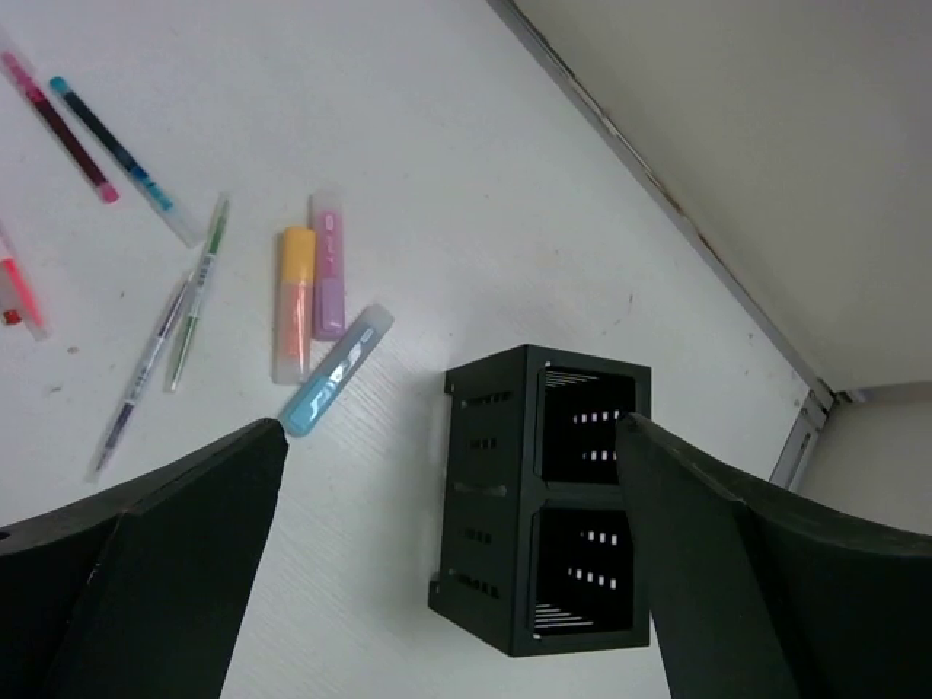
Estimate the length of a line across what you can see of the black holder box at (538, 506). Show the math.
True size ≈ 18.3 cm
Endpoints: (538, 654), (540, 348)
Apparent size = √((540 - 538)² + (654 - 348)²) = 306 px
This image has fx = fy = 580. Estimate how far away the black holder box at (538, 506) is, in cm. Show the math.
Distance = focal length × true size / apparent size = 580 × 18.3 / 306 = 34.7 cm
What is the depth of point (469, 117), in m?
0.536
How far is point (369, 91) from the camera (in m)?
0.493
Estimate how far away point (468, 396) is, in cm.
43.5
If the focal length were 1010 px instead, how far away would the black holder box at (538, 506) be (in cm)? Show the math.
Distance = focal length × true size / apparent size = 1010 × 18.3 / 306 = 60.4 cm
